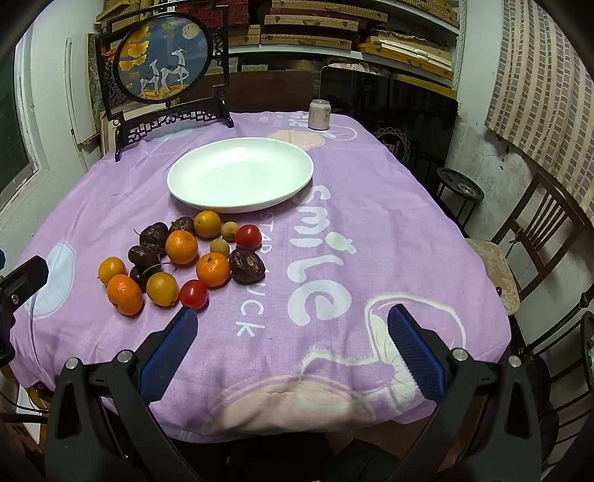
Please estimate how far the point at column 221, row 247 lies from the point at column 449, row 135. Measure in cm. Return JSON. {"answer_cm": 168.6}
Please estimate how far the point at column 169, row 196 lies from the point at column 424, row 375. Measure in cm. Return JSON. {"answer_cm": 41.7}
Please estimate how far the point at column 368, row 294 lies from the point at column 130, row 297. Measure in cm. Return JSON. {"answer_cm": 25.4}
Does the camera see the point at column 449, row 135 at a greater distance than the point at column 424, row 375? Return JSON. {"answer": true}
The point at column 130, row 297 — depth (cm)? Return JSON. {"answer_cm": 18.4}
